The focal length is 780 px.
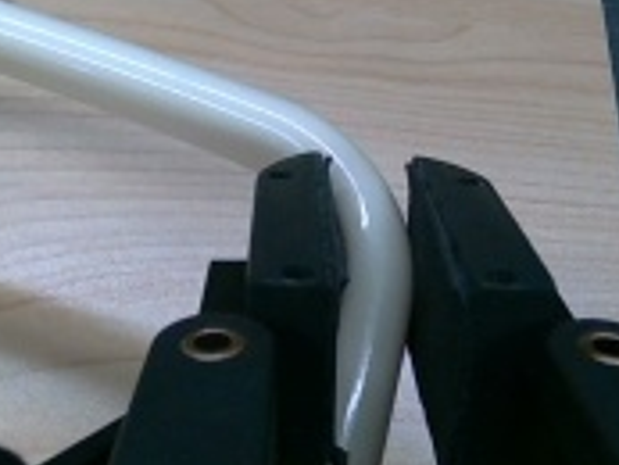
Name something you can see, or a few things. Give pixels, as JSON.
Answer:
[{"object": "white ring", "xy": [80, 62]}]

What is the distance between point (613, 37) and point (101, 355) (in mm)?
1095

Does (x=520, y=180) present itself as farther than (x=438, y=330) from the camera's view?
Yes

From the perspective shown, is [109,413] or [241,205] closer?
[109,413]

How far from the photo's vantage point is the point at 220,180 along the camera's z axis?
0.629 feet

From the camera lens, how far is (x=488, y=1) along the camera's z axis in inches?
8.90

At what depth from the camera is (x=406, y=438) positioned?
0.542ft

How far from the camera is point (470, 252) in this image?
0.08 meters

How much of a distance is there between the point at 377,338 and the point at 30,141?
13.4 centimetres

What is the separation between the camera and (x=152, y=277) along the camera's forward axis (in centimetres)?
17.8

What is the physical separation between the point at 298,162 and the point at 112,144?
107 mm

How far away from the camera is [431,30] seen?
0.720 ft

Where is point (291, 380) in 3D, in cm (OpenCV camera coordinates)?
(-0.2, 1.4, 7.7)

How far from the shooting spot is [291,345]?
0.08 m

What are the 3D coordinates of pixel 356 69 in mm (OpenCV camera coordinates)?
(13, -45, 211)

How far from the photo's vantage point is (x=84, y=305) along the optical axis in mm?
174

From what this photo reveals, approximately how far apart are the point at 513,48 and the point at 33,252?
13.9 centimetres

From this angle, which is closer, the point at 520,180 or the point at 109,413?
the point at 109,413
